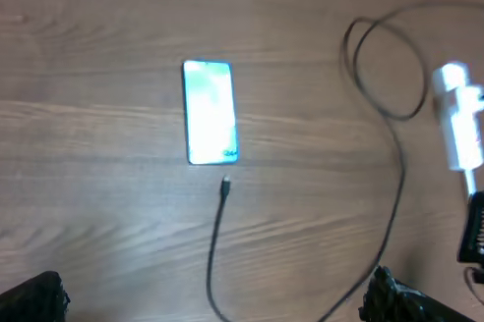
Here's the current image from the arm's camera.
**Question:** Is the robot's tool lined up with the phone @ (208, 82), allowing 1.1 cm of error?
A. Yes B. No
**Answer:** B.

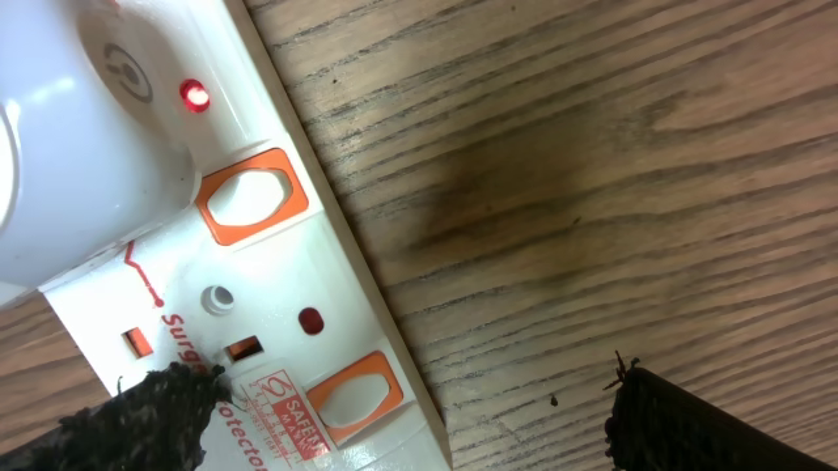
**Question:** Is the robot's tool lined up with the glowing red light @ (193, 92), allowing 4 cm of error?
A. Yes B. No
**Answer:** B.

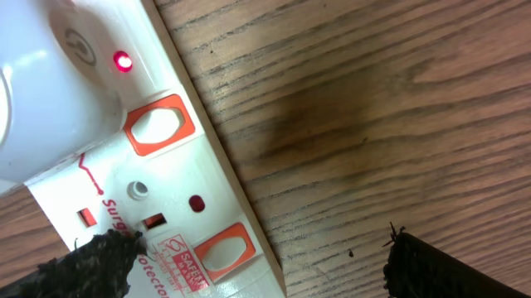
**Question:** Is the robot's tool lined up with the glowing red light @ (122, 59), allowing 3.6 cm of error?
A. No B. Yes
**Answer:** A.

